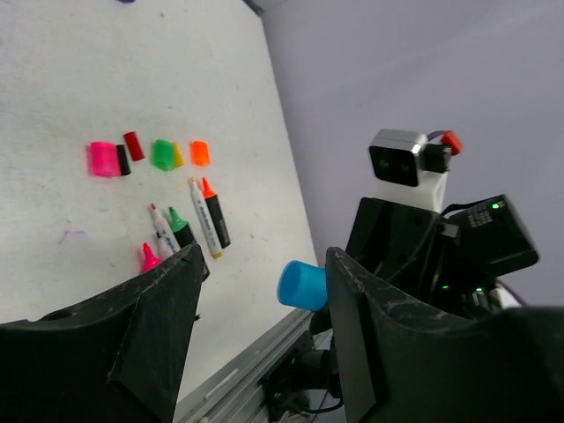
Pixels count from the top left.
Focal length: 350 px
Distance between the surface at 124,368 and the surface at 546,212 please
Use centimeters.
The distance is about 81.3 centimeters.
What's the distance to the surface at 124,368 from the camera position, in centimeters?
Around 7.5 centimeters.
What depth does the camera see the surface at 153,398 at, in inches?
About 3.6 inches.
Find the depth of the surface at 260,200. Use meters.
I'd estimate 0.624 meters.
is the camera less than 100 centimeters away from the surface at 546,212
yes
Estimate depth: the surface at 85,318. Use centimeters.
Approximately 7.1 centimeters.
